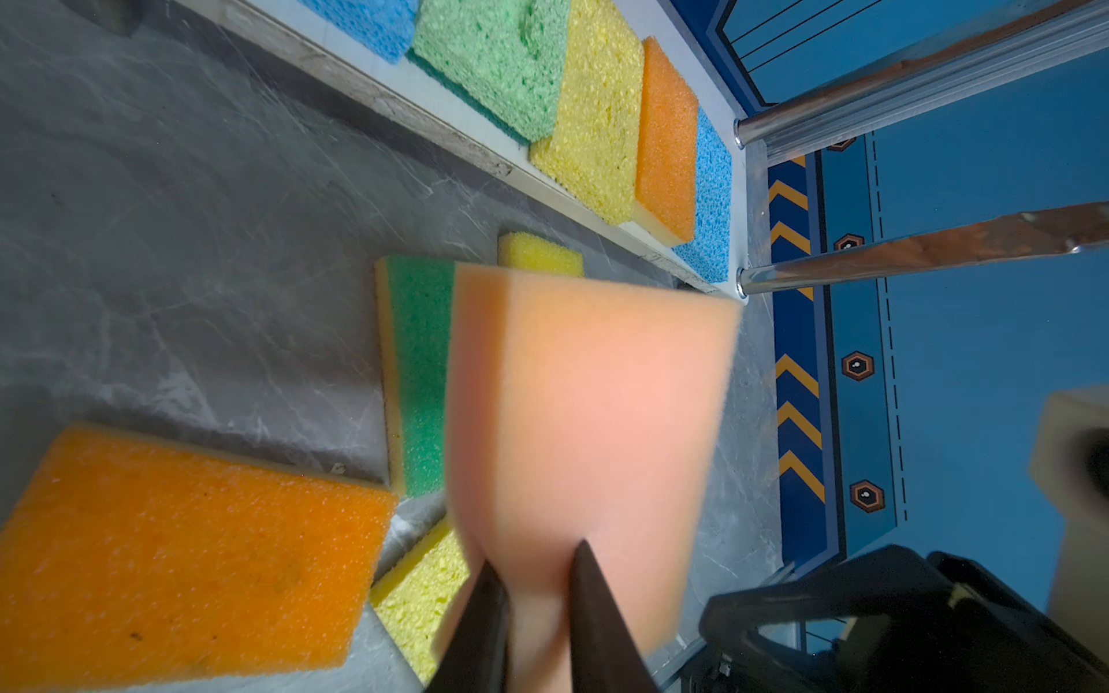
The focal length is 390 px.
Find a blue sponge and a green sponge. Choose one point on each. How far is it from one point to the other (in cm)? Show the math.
Blue sponge: at (706, 253), depth ≈ 31.4 cm
Green sponge: at (494, 44), depth ≈ 16.4 cm
Offset across the image ≈ 16.2 cm
Depth offset = 31.4 − 16.4 = 15.0 cm
Total distance = √(offset across the image² + depth offset²) = √(16.2² + 15.0²) = 22.1 cm
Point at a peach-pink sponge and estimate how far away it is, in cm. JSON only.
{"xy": [587, 381], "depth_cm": 8.5}
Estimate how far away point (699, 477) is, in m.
0.105
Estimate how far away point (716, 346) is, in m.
0.101
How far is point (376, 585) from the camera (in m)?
0.195
